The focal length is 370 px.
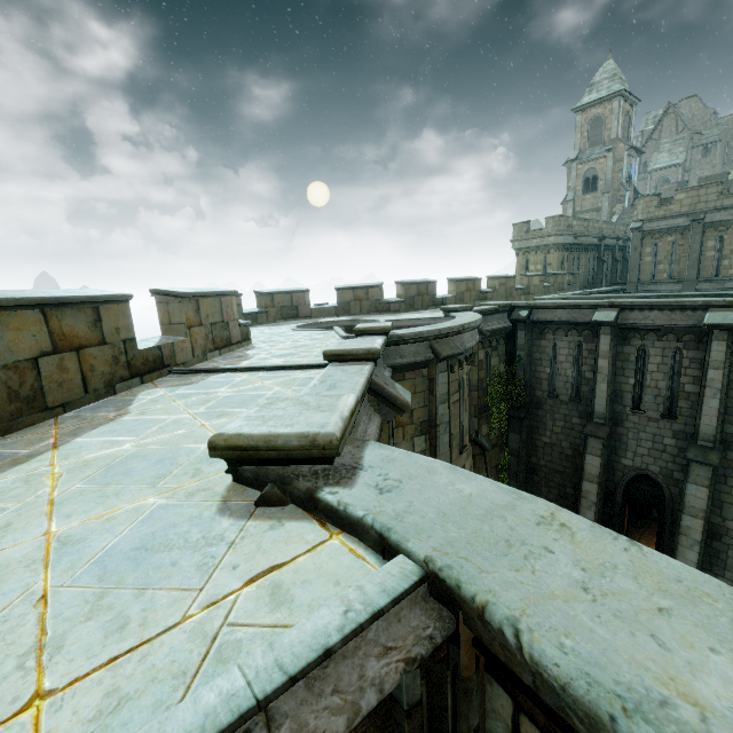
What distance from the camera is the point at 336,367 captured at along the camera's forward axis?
560 cm

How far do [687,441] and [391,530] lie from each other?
16.0 m

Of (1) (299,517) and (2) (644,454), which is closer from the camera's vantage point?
(1) (299,517)

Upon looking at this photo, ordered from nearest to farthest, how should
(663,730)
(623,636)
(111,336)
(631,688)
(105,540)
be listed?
(663,730), (631,688), (623,636), (105,540), (111,336)

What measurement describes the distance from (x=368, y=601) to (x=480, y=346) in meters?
15.6

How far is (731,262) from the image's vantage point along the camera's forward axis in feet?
73.0

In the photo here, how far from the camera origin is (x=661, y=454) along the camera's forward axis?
1362 centimetres

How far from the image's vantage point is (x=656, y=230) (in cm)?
2467

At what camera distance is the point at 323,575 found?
1728 mm

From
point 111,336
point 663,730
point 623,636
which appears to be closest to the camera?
point 663,730

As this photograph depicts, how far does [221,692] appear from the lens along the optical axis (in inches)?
45.5

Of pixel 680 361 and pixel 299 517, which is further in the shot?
pixel 680 361

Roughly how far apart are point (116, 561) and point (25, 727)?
30.6 inches

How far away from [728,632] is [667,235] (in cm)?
3135

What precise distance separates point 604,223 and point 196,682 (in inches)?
1622

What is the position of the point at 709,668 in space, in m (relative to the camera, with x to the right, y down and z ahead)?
(1.03, 0.90, 1.10)

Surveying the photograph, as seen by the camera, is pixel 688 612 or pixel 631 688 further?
pixel 688 612

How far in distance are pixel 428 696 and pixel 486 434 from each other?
54.3 feet

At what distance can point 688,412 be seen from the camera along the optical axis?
1283 cm

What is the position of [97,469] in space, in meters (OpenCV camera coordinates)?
(-2.21, 0.84, 3.02)

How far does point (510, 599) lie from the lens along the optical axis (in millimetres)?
1376

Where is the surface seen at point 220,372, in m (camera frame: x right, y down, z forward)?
(-2.60, 0.11, 6.54)

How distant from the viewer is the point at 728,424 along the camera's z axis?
12.1 metres
